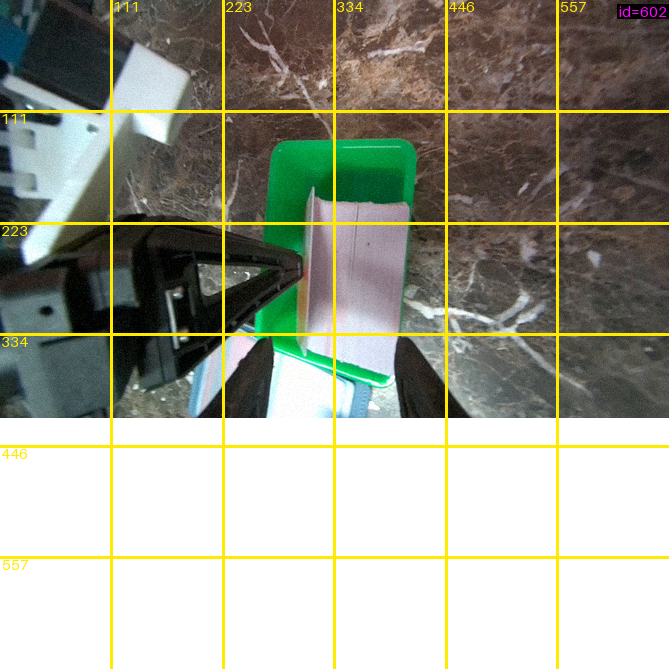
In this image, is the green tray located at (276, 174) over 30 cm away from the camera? no
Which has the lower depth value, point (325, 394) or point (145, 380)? point (145, 380)
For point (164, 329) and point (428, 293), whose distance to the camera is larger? point (428, 293)
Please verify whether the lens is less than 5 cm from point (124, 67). no
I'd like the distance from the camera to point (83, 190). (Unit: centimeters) 8.6 cm
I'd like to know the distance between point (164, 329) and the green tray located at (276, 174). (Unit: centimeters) 10.2 cm
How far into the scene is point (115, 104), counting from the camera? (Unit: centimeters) 8.6 cm
